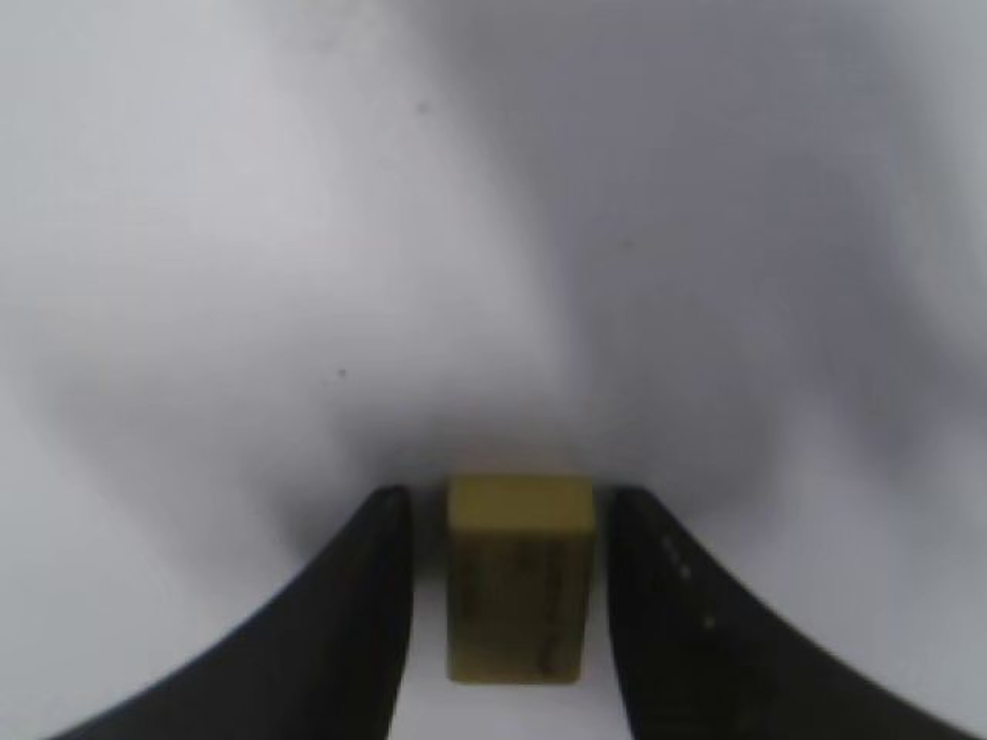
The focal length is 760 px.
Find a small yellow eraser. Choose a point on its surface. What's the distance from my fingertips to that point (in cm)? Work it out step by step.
Where the fingertips would meet: at (507, 542), depth ~ 12.0 cm
Small yellow eraser: at (520, 578), depth ~ 11.2 cm
Ahead = object depth - fingertip depth = 11.2 - 12.0 = -0.8 cm
Right of the fingertips ~ 0.2 cm
Down from the fingertips ~ 0.3 cm
Distance = sqrt(ahead**2 + right**2 + down**2) = sqrt((-0.8)**2 + 0.2**2 + 0.3**2) = 0.9 cm
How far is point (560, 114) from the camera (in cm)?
9.2
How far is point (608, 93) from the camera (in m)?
0.091
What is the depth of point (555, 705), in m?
0.139
